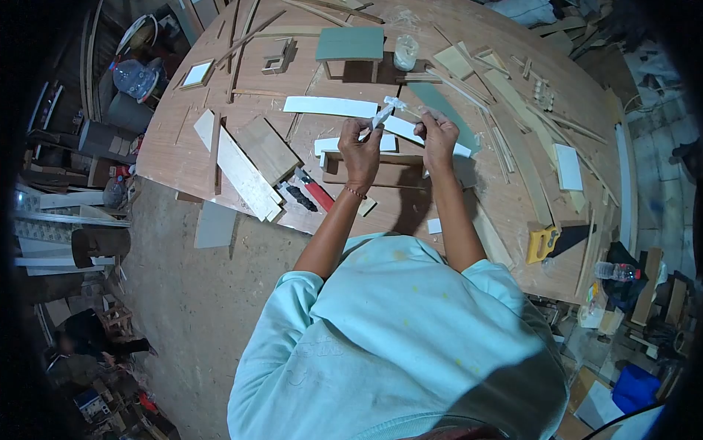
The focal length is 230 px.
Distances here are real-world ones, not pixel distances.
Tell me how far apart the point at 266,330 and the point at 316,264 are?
5.58 inches

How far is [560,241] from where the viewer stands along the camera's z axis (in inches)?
19.22

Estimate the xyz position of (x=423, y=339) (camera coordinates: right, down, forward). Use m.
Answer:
(0.072, 0.120, 0.199)

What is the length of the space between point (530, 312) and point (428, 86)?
626 mm

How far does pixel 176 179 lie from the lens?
2.068 feet

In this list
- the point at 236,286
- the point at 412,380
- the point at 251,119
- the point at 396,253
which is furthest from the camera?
the point at 236,286

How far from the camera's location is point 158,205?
1464 millimetres

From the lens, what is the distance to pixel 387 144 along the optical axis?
543 millimetres

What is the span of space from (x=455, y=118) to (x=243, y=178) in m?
0.612

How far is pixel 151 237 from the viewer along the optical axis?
4.954 ft

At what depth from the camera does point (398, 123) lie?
55.4 cm

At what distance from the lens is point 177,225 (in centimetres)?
146.5

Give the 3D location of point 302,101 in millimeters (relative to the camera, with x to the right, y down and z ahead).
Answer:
(-143, -341, 586)

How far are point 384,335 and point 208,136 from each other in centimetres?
72.4

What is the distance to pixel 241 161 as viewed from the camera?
576mm

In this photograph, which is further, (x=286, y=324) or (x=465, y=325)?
(x=286, y=324)

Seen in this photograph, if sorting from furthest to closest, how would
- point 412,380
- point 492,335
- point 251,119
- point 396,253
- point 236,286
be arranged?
point 236,286 > point 251,119 > point 396,253 > point 492,335 > point 412,380

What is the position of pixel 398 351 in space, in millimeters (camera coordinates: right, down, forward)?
(44, 128, 192)

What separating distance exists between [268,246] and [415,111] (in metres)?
1.250

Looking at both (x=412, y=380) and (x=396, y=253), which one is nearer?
(x=412, y=380)

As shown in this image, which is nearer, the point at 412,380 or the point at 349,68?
the point at 412,380

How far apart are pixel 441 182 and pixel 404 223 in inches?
8.69

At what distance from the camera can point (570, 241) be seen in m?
0.492
